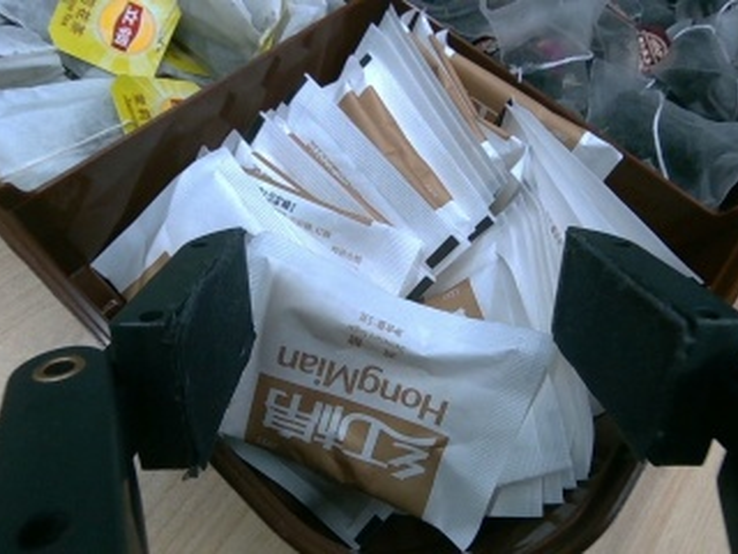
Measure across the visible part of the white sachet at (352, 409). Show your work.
True size ~ 4.1 cm
Edge pixels: (326, 471), (400, 300)
Size in the image = sqrt((400 - 326)**2 + (471 - 300)**2) = 186 px
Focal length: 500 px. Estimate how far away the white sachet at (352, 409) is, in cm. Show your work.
Distance = focal length * true size / size in the image = 500 * 4.1 / 186 = 11.0 cm
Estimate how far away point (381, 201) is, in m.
0.131
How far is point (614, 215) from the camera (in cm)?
12.4
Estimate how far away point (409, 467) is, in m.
0.105
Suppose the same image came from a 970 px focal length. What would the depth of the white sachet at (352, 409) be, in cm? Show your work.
Distance = focal length * true size / size in the image = 970 * 4.1 / 186 = 21.4 cm
